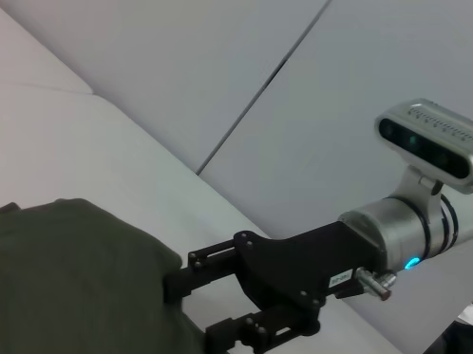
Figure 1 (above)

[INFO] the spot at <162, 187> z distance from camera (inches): 26.2
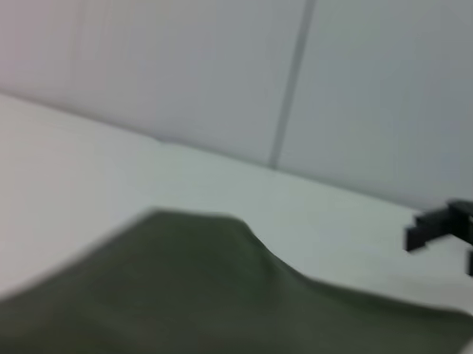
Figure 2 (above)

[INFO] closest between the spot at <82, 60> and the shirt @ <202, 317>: shirt @ <202, 317>
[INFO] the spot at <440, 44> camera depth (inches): 29.8
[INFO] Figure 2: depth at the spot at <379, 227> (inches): 27.0
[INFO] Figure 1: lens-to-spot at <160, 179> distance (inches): 27.0
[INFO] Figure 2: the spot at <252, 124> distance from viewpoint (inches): 34.6
